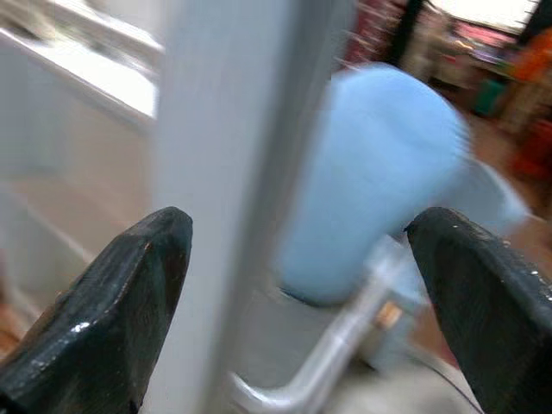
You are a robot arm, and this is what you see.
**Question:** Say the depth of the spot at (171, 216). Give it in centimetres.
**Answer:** 9.1 centimetres

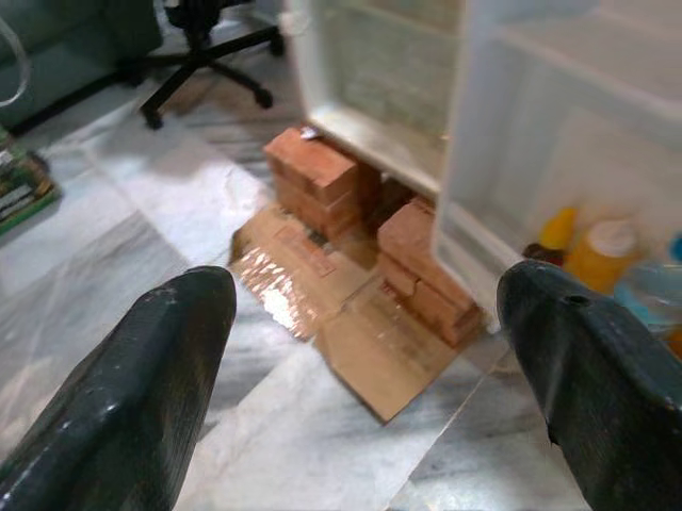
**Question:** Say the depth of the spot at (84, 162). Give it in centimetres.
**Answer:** 127.4 centimetres

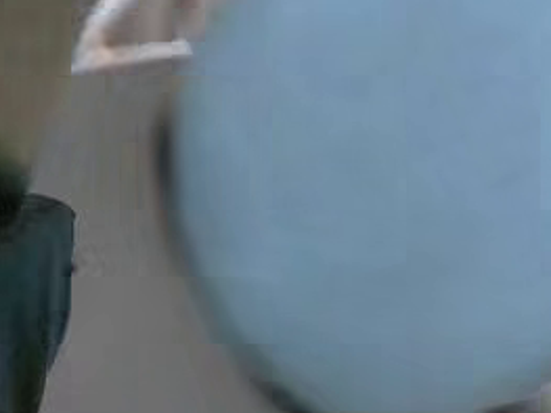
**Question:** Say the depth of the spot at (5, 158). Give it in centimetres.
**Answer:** 7.7 centimetres

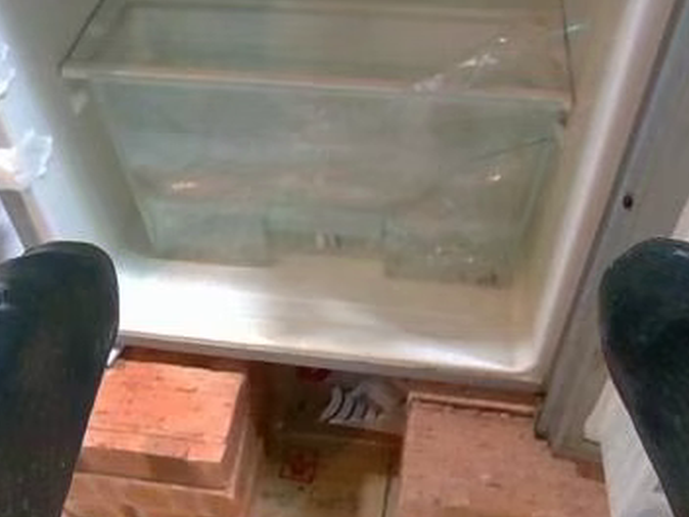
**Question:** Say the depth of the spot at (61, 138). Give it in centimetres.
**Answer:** 59.4 centimetres

